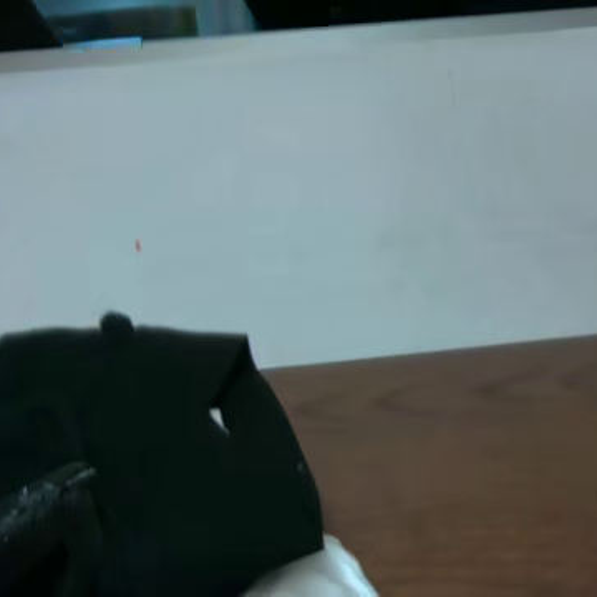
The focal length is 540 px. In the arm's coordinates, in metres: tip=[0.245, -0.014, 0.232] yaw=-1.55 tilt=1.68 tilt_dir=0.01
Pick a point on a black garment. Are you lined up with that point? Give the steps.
Black garment: pixel (108, 438)
Going straight down, the gripper lands: below the image
Gap right in the image: about -0.114 m
Gap up in the image: about 0.124 m
Image right, in the arm's axes = (cos(yaw), sin(yaw)) = (cos(-1.55), sin(-1.55)) = (0.021, -1.000)
Image up, in the arm's axes = (-sin(yaw), cos(yaw)) = (1.000, 0.021)
Move = gap right * image right + gap up * image up = -0.114 * (0.021, -1.000) + 0.124 * (1.000, 0.021) = (0.122, 0.117) m
New position = tip + move = (0.245, -0.014) + (0.122, 0.117) = (0.367, 0.103) m
Distance to move = sqrt(0.122^2 + 0.117^2) = 0.169 m
Lined up (within 0.02 m)? 0.169 >= 0.02, so no
